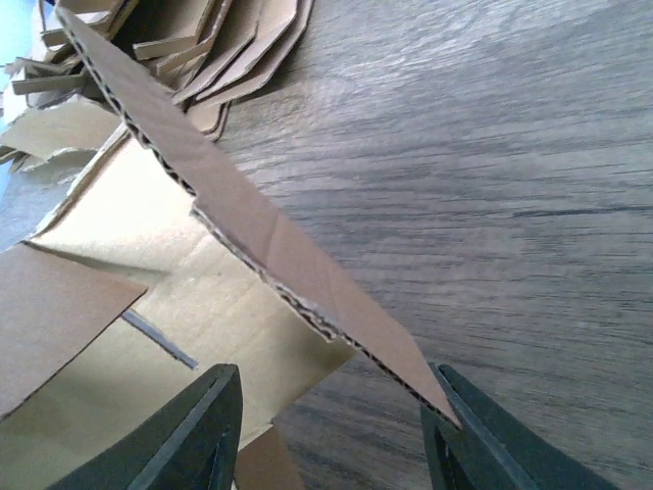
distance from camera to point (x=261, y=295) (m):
0.110
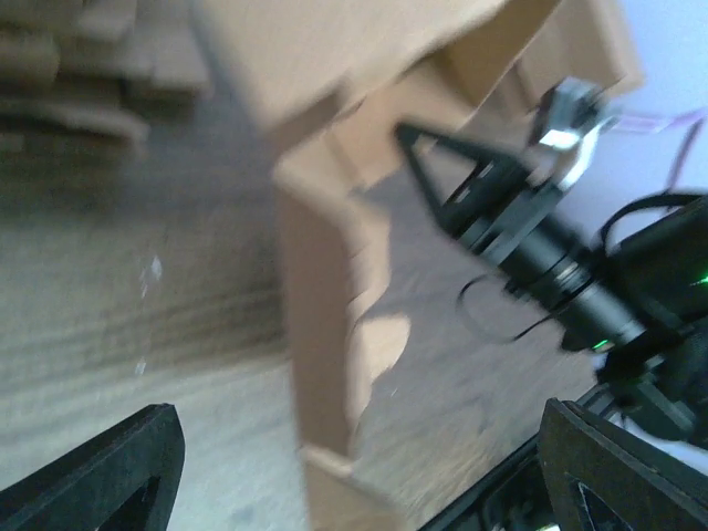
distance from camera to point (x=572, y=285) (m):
0.277
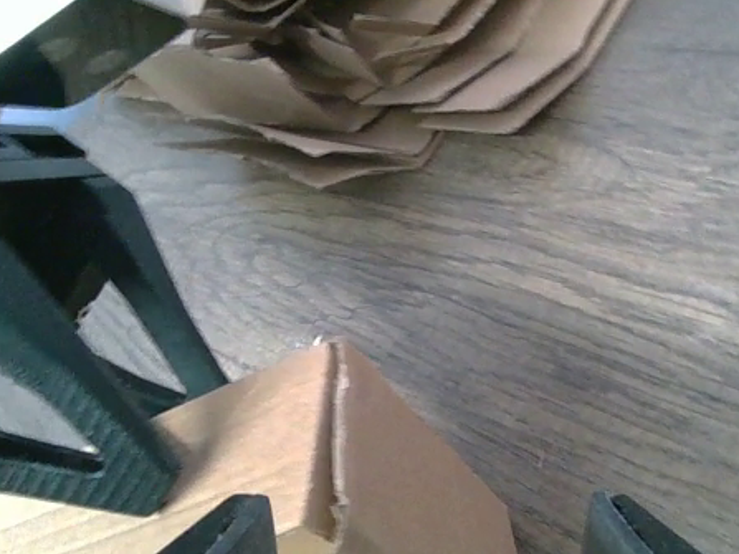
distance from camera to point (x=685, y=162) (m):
0.234
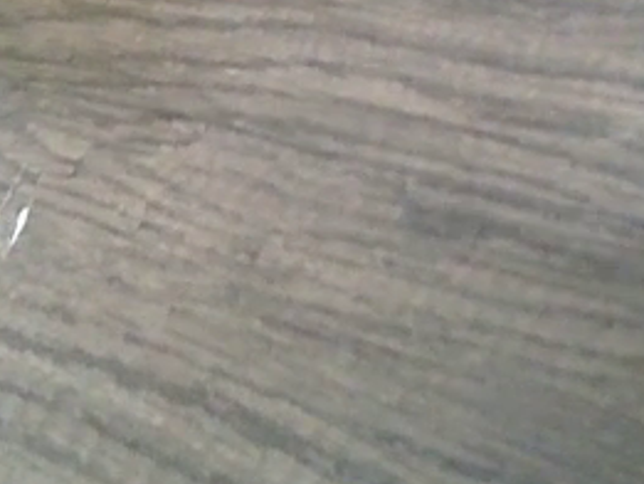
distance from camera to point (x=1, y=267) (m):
0.266
